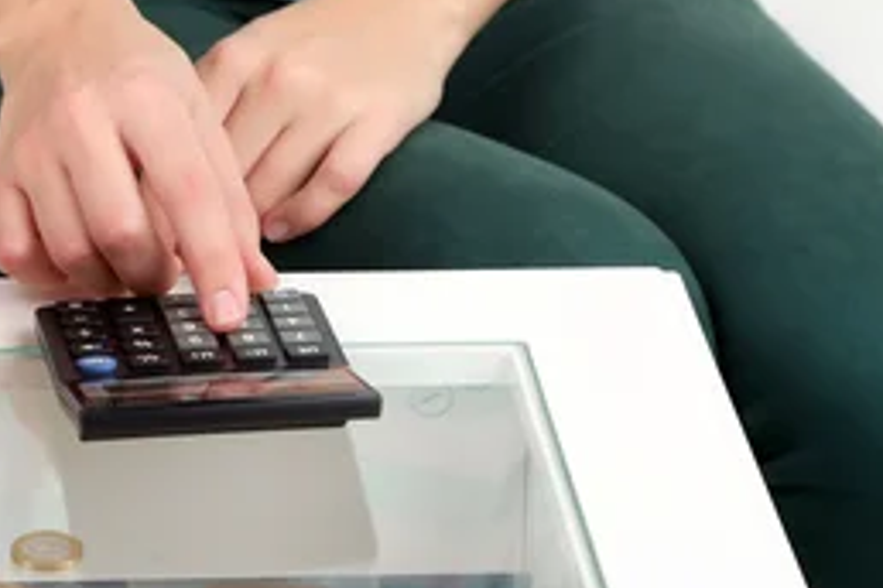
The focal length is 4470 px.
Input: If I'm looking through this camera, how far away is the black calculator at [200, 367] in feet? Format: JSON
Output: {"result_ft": 5.0}
